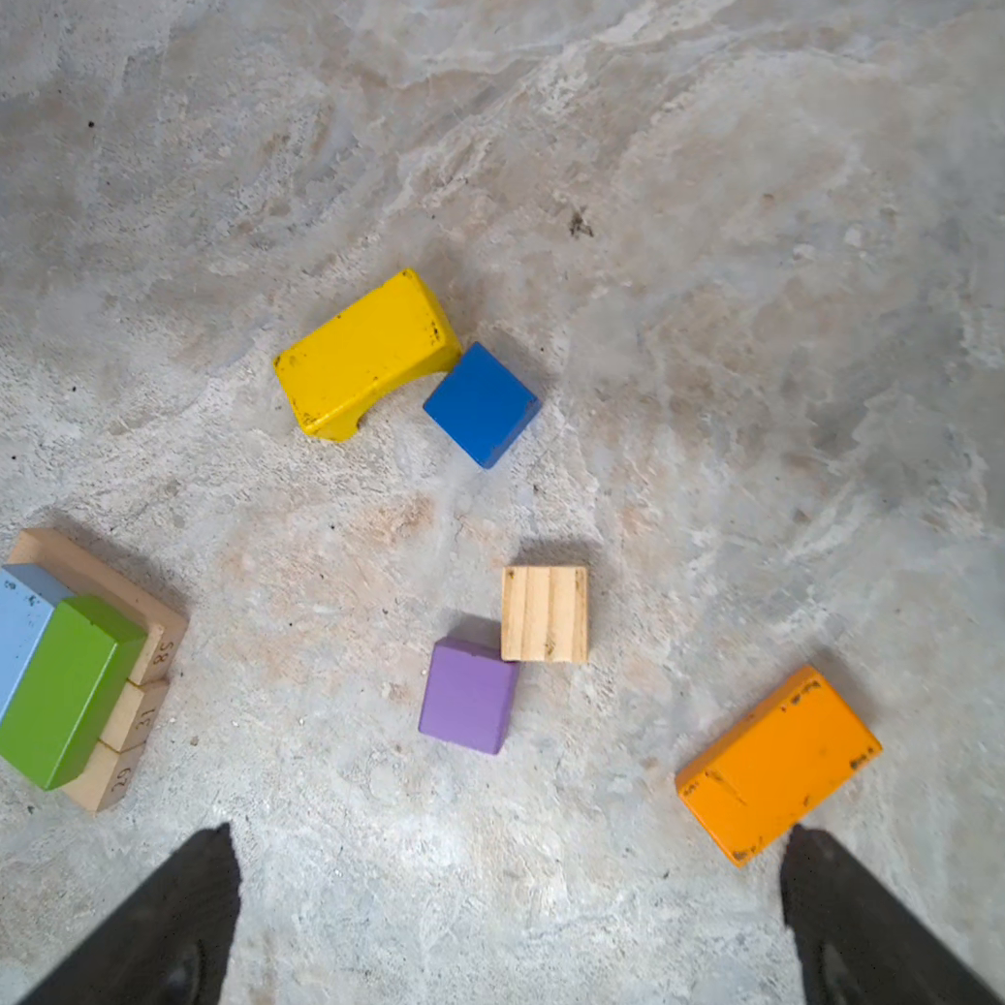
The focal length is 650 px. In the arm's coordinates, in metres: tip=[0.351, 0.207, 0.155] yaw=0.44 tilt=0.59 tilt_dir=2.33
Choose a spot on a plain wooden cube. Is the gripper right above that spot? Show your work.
Plain wooden cube: pixel (546, 612)
Spot straight below the gripper: (579, 684)
Offset right in the image ≈ -0.010 m
Offset up in the image ≈ 0.025 m
Image right, in the arm's axes = (cos(yaw), sin(yaw)) = (cos(0.44), sin(0.44)) = (0.905, 0.426)
Image up, in the arm's axes = (-sin(yaw), cos(yaw)) = (-0.426, 0.905)
Move = offset right × image right + offset up × image up = -0.010 × (0.905, 0.426) + 0.025 × (-0.426, 0.905) = (-0.020, 0.018) m
New position = tip + move = (0.351, 0.207) + (-0.020, 0.018) = (0.331, 0.225) m
Distance to move = √((-0.020)² + 0.018²) = 0.027 m
Lined up (within 0.02 m)? 0.027 ≥ 0.02, so no
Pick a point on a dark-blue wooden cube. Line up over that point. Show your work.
Dark-blue wooden cube: pixel (483, 404)
Spot straight below the gripper: (579, 684)
Offset right in the image ≈ -0.031 m
Offset up in the image ≈ 0.091 m
Image right, in the arm's axes = (cos(yaw), sin(yaw)) = (cos(0.44), sin(0.44)) = (0.905, 0.426)
Image up, in the arm's axes = (-sin(yaw), cos(yaw)) = (-0.426, 0.905)
Move = offset right × image right + offset up × image up = -0.031 × (0.905, 0.426) + 0.091 × (-0.426, 0.905) = (-0.067, 0.069) m
New position = tip + move = (0.351, 0.207) + (-0.067, 0.069) = (0.284, 0.276) m
Distance to move = √((-0.067)² + 0.069²) = 0.096 m
Lined up before the move (within 0.02 m)? 0.096 ≥ 0.02, so no
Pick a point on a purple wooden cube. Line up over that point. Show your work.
Purple wooden cube: pixel (468, 695)
Spot straight below the gripper: (579, 684)
Offset right in the image ≈ -0.037 m
Offset up in the image ≈ -0.001 m
Image right, in the arm's axes = (cos(yaw), sin(yaw)) = (cos(0.44), sin(0.44)) = (0.905, 0.426)
Image up, in the arm's axes = (-sin(yaw), cos(yaw)) = (-0.426, 0.905)
Move = offset right × image right + offset up × image up = -0.037 × (0.905, 0.426) + (-0.001) × (-0.426, 0.905) = (-0.033, -0.017) m
New position = tip + move = (0.351, 0.207) + (-0.033, -0.017) = (0.318, 0.190) m
Distance to move = √((-0.033)² + (-0.017)²) = 0.037 m
Lined up before the move (within 0.02 m)? 0.037 ≥ 0.02, so no
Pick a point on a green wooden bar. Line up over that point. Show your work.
Green wooden bar: pixel (66, 690)
Spot straight below the gripper: (579, 684)
Offset right in the image ≈ -0.184 m
Offset up in the image ≈ -0.002 m
Image right, in the arm's axes = (cos(yaw), sin(yaw)) = (cos(0.44), sin(0.44)) = (0.905, 0.426)
Image up, in the arm's axes = (-sin(yaw), cos(yaw)) = (-0.426, 0.905)
Move = offset right × image right + offset up × image up = -0.184 × (0.905, 0.426) + (-0.002) × (-0.426, 0.905) = (-0.166, -0.080) m
New position = tip + move = (0.351, 0.207) + (-0.166, -0.080) = (0.185, 0.127) m
Distance to move = √((-0.166)² + (-0.080)²) = 0.184 m
Lined up before the move (within 0.02 m)? 0.184 ≥ 0.02, so no
